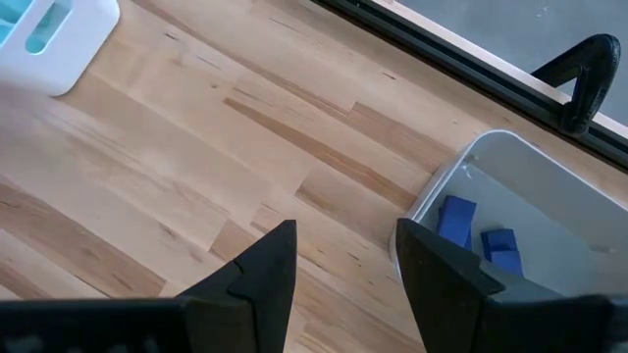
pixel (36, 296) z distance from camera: 12.2in
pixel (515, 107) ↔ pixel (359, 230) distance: 8.0in
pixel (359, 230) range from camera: 12.4in
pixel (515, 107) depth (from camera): 12.7in
